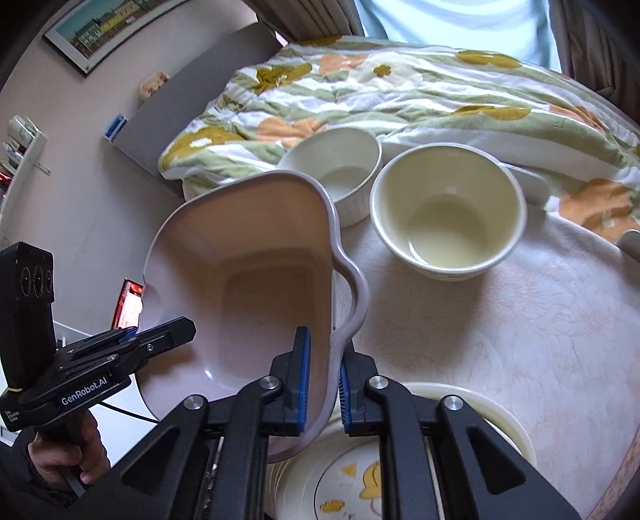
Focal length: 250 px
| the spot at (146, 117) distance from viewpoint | 68.4 cm |
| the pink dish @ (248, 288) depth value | 18.0 cm |
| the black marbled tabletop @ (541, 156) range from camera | No black marbled tabletop visible |
